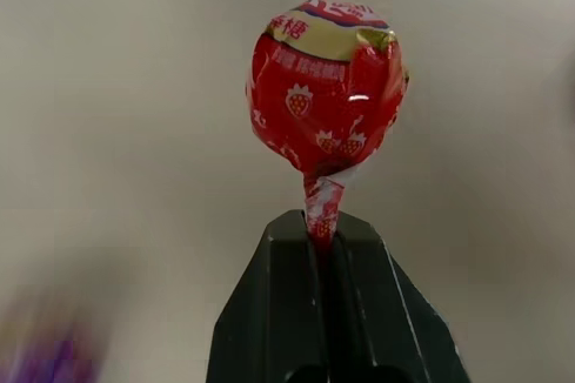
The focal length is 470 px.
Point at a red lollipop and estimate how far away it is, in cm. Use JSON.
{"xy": [328, 75], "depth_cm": 7.2}
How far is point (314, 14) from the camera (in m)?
0.075
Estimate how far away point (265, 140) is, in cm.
7.9
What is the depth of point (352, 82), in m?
0.072
